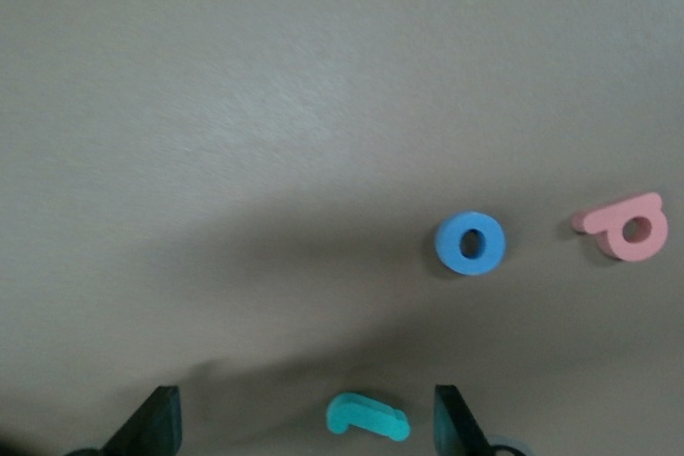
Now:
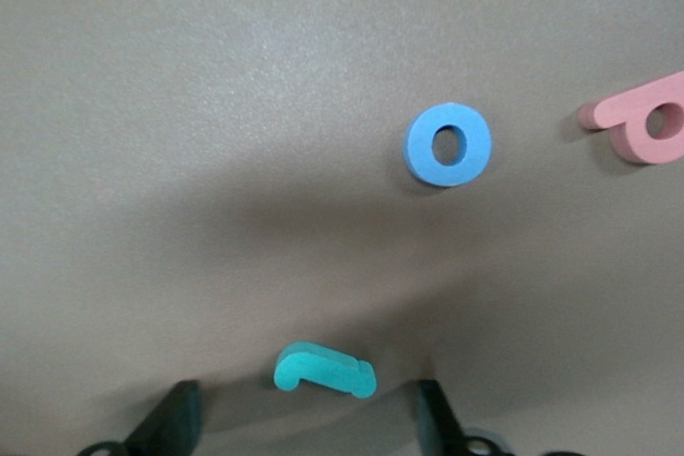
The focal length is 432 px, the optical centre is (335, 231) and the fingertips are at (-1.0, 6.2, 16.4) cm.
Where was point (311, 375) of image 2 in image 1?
[357, 421]
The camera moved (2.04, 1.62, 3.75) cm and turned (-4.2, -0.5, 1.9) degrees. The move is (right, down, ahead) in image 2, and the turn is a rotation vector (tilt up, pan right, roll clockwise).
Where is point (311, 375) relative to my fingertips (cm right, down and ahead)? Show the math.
In image 1: (357, 421)
Lens distortion: small
Corrected for the turn = (357, 421) rotated by (4.2, 0.5, -1.9) degrees = (366, 384)
Disparity in x = 366 - 311 = 55 px
Pixels from centre = 366 - 335 = 31 px
Depth = (focal length * move right - pixels from centre * move ahead) / disparity = (432 * 2.04 - 31 * 3.75) / 55 = (881.28 - 116.25) / 55 = 765.03 / 55 = 13.9 cm
Right of the camera = (x - centre x) * depth / focal length = (311 - 335) * 13.9 / 432 = -0.8 cm
Down from the camera = (y - centre y) * depth / focal length = (375 - 231) * 13.9 / 432 = 4.6 cm
Offset = (right, down, depth) - fingertips = (-0.8, 4.6, 13.9) - (-1.0, 6.2, 16.4) = (0.2, -1.6, -2.5) cm
If I closed now, would that point be between the fingertips? no
